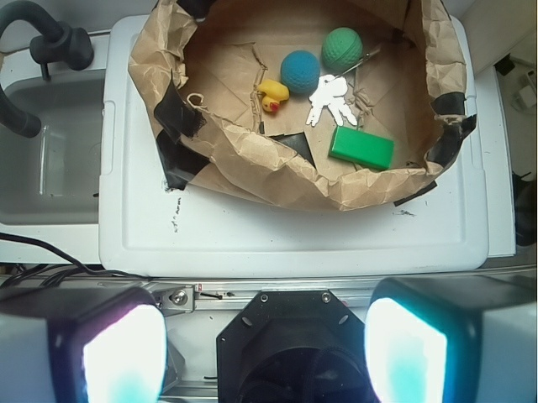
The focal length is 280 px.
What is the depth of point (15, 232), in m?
0.30
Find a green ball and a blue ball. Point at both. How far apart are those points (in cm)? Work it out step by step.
Green ball: pixel (342, 45), depth: about 27.0 cm
Blue ball: pixel (299, 69), depth: about 27.4 cm
Difference across the image: about 4.9 cm
Depth difference = 27.4 - 27.0 = 0.4 cm
Distance = sqrt(difference across the image^2 + depth difference^2) = sqrt(4.9^2 + 0.4^2) = 4.9 cm
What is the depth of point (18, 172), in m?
0.31
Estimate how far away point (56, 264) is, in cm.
30.3
